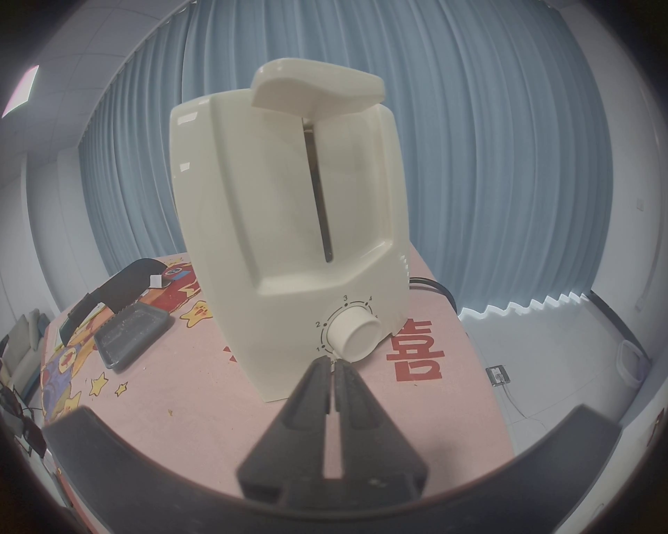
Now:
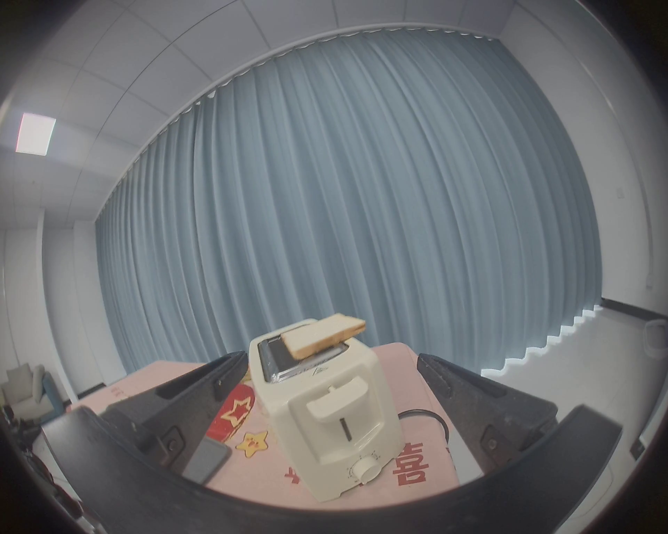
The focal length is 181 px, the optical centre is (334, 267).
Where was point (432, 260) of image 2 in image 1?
[440, 176]
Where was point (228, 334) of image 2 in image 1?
hidden
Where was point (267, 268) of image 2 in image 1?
hidden
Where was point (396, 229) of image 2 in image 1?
[407, 134]
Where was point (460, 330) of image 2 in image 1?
[453, 259]
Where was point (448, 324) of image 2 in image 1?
[442, 249]
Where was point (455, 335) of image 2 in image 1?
[447, 263]
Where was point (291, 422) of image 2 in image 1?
[207, 138]
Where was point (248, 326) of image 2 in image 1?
hidden
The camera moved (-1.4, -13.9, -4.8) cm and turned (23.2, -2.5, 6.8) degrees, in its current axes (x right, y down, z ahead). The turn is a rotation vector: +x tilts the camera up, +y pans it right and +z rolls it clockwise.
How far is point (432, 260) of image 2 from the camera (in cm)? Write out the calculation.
Match in image 1: (440, 176)
Lens distortion: too large to triangulate
Estimated depth ≈ 89.6 cm
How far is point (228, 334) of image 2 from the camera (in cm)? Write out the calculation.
Match in image 1: hidden, so can't triangulate
Estimated depth ≈ 108.7 cm
